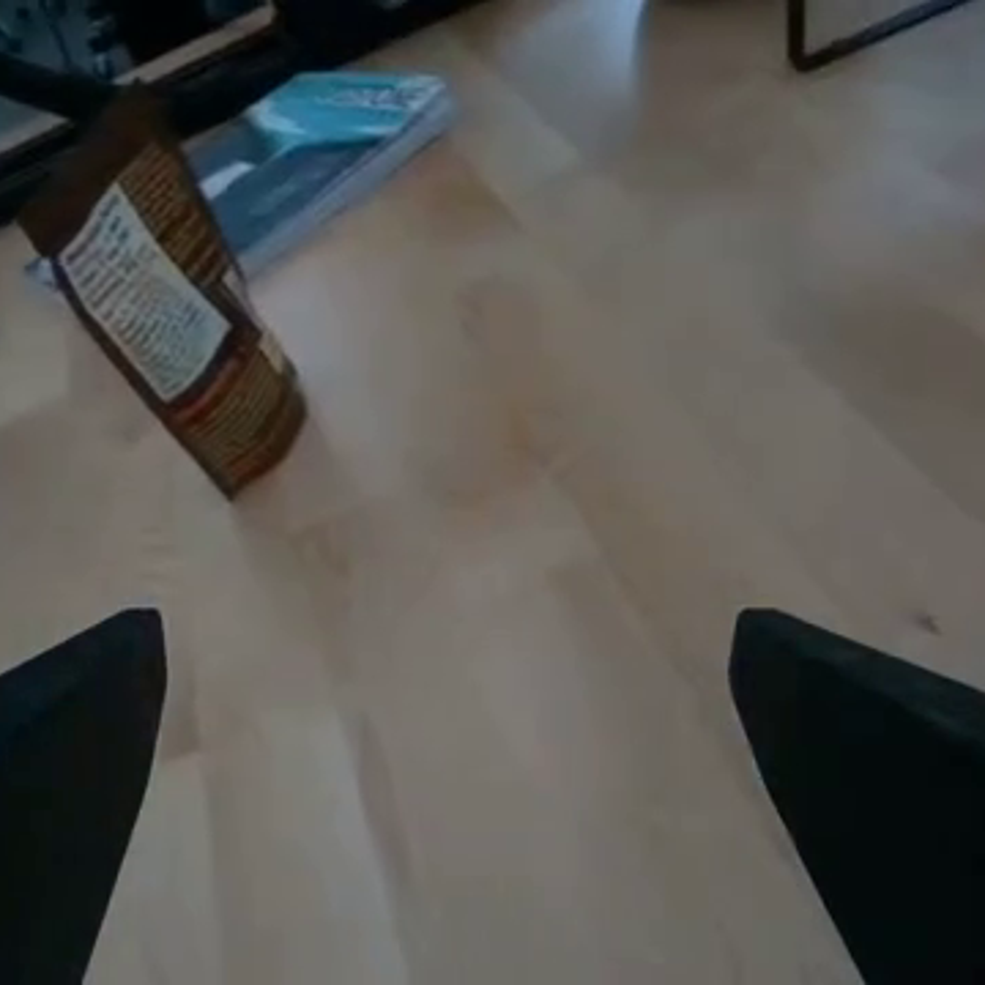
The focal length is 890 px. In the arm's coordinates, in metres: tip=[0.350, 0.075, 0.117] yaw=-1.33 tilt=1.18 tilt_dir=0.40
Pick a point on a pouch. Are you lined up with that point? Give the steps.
Pouch: at (168, 296)
Where the gripper would land if lowered straight down: (612, 961)
Gap right in the picture: about -0.095 m
Gap up in the picture: about 0.188 m
Picture right, in the arm's axes = (cos(yaw), sin(yaw)) = (cos(-1.33), sin(-1.33)) = (0.238, -0.971)
Picture up, in the arm's axes = (-sin(yaw), cos(yaw)) = (0.971, 0.238)
Move = gap right * picture right + gap up * picture up = -0.095 * (0.238, -0.971) + 0.188 * (0.971, 0.238) = (0.160, 0.137) m
Goal = tip + move = (0.350, 0.075) + (0.160, 0.137) = (0.510, 0.212) m
Length of the move = sqrt(0.160^2 + 0.137^2) = 0.211 m
Lined up (within 0.02 m)? 0.211 >= 0.02, so no
